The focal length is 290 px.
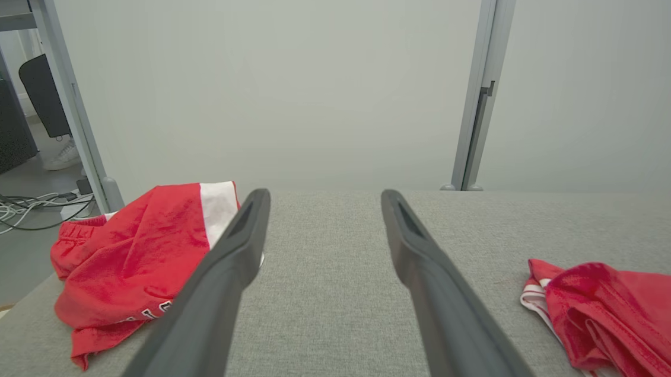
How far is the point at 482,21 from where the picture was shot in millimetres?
595

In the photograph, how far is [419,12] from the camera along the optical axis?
0.595 meters

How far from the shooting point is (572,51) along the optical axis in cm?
60.6

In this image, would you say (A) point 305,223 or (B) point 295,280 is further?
(A) point 305,223

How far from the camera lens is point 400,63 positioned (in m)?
0.643

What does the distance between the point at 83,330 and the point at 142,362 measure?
0.245m

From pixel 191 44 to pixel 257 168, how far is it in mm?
333

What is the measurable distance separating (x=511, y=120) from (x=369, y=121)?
1.114 feet

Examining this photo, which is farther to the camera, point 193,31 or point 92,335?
point 193,31

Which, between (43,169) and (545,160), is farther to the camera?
(43,169)

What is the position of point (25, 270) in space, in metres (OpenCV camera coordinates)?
(-0.959, 0.256, 0.852)

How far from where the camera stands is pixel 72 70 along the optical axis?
699mm

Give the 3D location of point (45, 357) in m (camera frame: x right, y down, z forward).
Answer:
(-0.235, 0.138, 0.223)

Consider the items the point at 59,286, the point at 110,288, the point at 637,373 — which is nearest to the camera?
the point at 637,373

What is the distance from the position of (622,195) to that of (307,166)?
0.631m

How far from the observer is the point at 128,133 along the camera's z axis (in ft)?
2.511

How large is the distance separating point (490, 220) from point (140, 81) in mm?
818

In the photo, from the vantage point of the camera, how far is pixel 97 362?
0.714 ft

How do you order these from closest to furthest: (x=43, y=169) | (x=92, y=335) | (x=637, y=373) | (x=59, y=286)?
1. (x=637, y=373)
2. (x=92, y=335)
3. (x=59, y=286)
4. (x=43, y=169)

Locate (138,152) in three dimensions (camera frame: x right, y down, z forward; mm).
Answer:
(-546, -101, 790)

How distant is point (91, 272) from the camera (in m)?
0.238

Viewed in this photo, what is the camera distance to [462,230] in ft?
1.164

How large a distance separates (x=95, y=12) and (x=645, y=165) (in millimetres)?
1396
